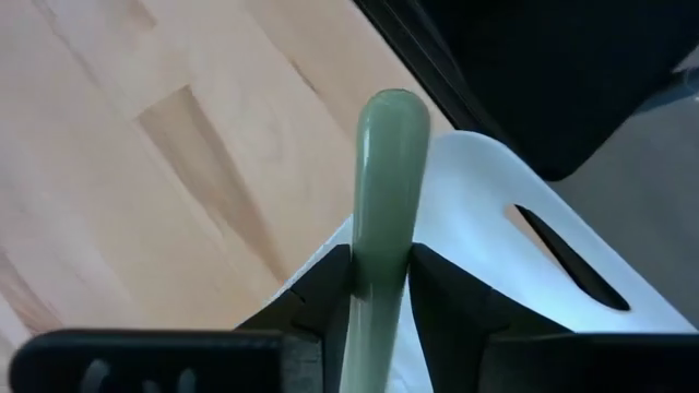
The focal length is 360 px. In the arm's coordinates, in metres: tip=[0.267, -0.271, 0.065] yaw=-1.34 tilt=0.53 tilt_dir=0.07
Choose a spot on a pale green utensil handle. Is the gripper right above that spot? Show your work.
Pale green utensil handle: at (384, 164)
Where the gripper would land: (384, 261)
Offset right in the picture ~ -0.005 m
Offset up in the picture ~ 0.023 m
Picture right, in the arm's axes = (cos(yaw), sin(yaw)) = (cos(-1.34), sin(-1.34)) = (0.229, -0.973)
Picture up, in the arm's axes = (-sin(yaw), cos(yaw)) = (0.973, 0.229)
Move = offset right * picture right + offset up * picture up = -0.005 * (0.229, -0.973) + 0.023 * (0.973, 0.229) = (0.021, 0.010) m
Target = tip + move = (0.267, -0.271) + (0.021, 0.010) = (0.288, -0.261) m
Distance to move = sqrt(0.021**2 + 0.010**2) = 0.023 m
Lined up (within 0.02 m)? 0.023 >= 0.02, so no
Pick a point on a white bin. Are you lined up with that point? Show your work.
White bin: at (493, 218)
Where the gripper would land: (384, 261)
Offset right in the picture ~ 0.069 m
Offset up in the picture ~ 0.022 m
Picture right, in the arm's axes = (cos(yaw), sin(yaw)) = (cos(-1.34), sin(-1.34)) = (0.229, -0.973)
Picture up, in the arm's axes = (-sin(yaw), cos(yaw)) = (0.973, 0.229)
Move = offset right * picture right + offset up * picture up = 0.069 * (0.229, -0.973) + 0.022 * (0.973, 0.229) = (0.037, -0.062) m
Target = tip + move = (0.267, -0.271) + (0.037, -0.062) = (0.304, -0.333) m
Distance to move = sqrt(0.037**2 + (-0.062)**2) = 0.072 m
Lined up (within 0.02 m)? 0.072 >= 0.02, so no
